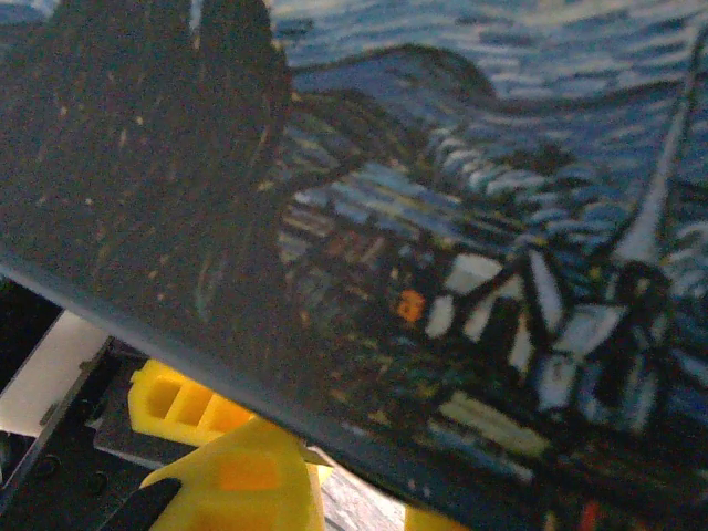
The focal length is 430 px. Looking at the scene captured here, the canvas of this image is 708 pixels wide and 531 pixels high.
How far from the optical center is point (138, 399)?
0.109m

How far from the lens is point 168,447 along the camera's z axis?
0.357 ft

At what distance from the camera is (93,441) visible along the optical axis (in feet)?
0.373

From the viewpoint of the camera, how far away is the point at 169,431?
0.109 metres

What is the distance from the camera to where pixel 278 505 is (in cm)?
5.9

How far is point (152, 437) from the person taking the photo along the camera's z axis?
113mm

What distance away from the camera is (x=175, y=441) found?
0.360 ft
